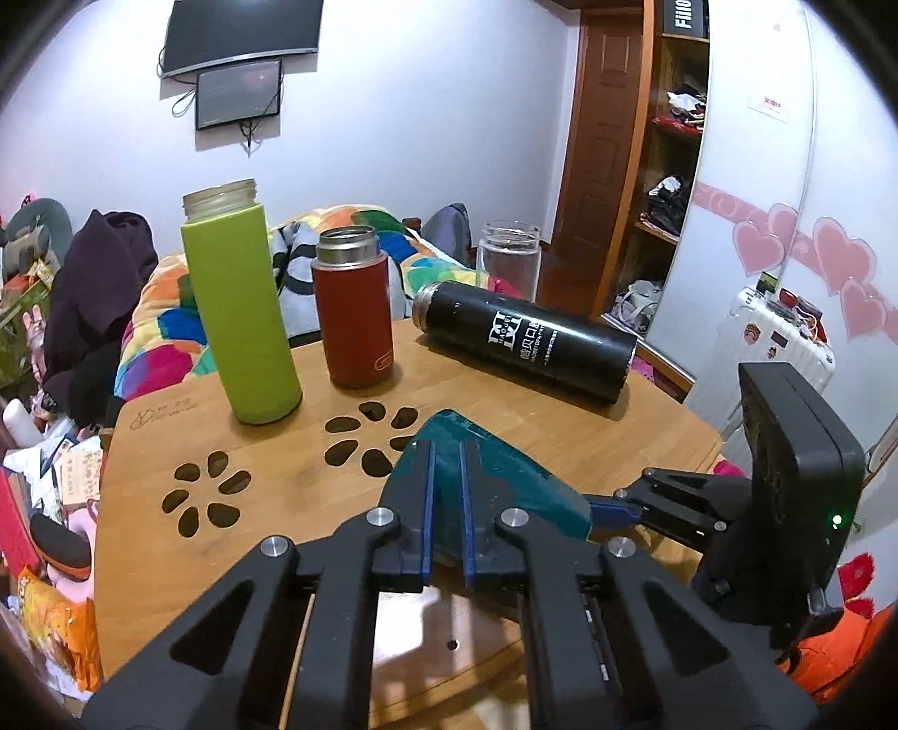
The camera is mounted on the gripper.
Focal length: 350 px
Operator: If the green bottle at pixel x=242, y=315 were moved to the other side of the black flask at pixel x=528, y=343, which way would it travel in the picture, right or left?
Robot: right
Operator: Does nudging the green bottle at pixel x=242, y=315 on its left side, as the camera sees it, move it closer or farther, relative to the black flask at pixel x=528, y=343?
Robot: closer
